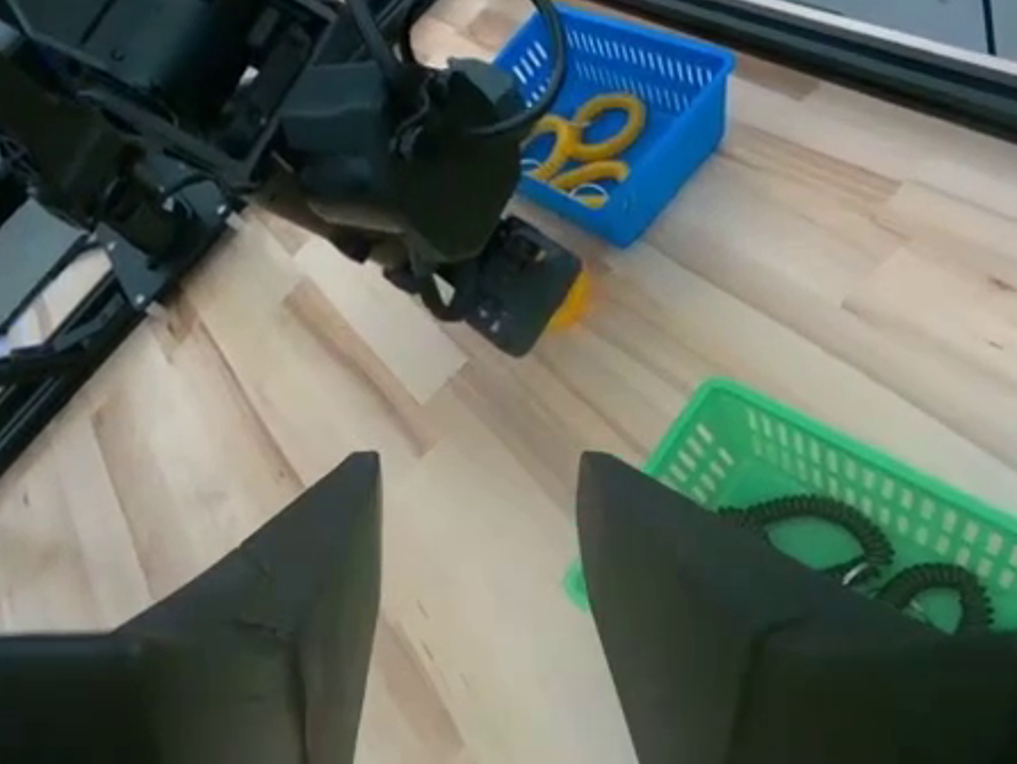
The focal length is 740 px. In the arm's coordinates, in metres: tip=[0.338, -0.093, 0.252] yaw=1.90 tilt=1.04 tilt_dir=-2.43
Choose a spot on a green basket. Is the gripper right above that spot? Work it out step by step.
Green basket: pixel (744, 454)
Going straight down, the gripper lands at: (789, 700)
Offset right in the image ~ 0.008 m (as if seen from straight overhead; perspective puts the point's pixel left of the landing spot)
Offset up in the image ~ 0.101 m
Image right, in the arm's axes = (cos(yaw), sin(yaw)) = (cos(1.90), sin(1.90)) = (-0.323, 0.946)
Image up, in the arm's axes = (-sin(yaw), cos(yaw)) = (-0.946, -0.323)
Move = offset right * image right + offset up * image up = 0.008 * (-0.323, 0.946) + 0.101 * (-0.946, -0.323) = (-0.098, -0.025) m
Target = tip + move = (0.338, -0.093) + (-0.098, -0.025) = (0.240, -0.118) m
Distance to move = sqrt((-0.098)**2 + (-0.025)**2) = 0.101 m
Lined up (within 0.02 m)? 0.101 >= 0.02, so no
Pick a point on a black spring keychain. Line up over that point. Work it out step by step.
Black spring keychain: pixel (860, 525)
Going straight down, the gripper lands at: (789, 700)
Offset right in the image ~ 0.045 m
Offset up in the image ~ 0.061 m
Image right, in the arm's axes = (cos(yaw), sin(yaw)) = (cos(1.90), sin(1.90)) = (-0.323, 0.946)
Image up, in the arm's axes = (-sin(yaw), cos(yaw)) = (-0.946, -0.323)
Move = offset right * image right + offset up * image up = 0.045 * (-0.323, 0.946) + 0.061 * (-0.946, -0.323) = (-0.072, 0.023) m
Target = tip + move = (0.338, -0.093) + (-0.072, 0.023) = (0.266, -0.070) m
Distance to move = sqrt((-0.072)**2 + 0.023**2) = 0.076 m
Lined up to begin with (within 0.02 m)? 0.076 >= 0.02, so no
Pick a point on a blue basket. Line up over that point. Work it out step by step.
Blue basket: pixel (628, 58)
Going straight down, the gripper lands at: (789, 700)
Offset right in the image ~ 0.004 m
Offset up in the image ~ 0.353 m
Image right, in the arm's axes = (cos(yaw), sin(yaw)) = (cos(1.90), sin(1.90)) = (-0.323, 0.946)
Image up, in the arm's axes = (-sin(yaw), cos(yaw)) = (-0.946, -0.323)
Move = offset right * image right + offset up * image up = 0.004 * (-0.323, 0.946) + 0.353 * (-0.946, -0.323) = (-0.335, -0.110) m
Target = tip + move = (0.338, -0.093) + (-0.335, -0.110) = (0.003, -0.203) m
Distance to move = sqrt((-0.335)**2 + (-0.110)**2) = 0.353 m
Lined up to begin with (within 0.02 m)? 0.353 >= 0.02, so no
